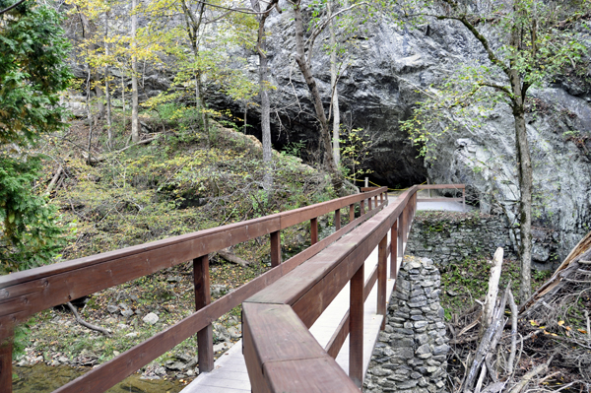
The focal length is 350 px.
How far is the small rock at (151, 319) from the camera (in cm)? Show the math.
Opposite edges: (142, 318), (159, 318)
Physical size ≈ 33.6 cm
Size in pixels = 159 - 142 = 17 px
Distance from the camera = focal length · physical size / size in pixels = 350 · 33.6 / 17 = 691.8 cm
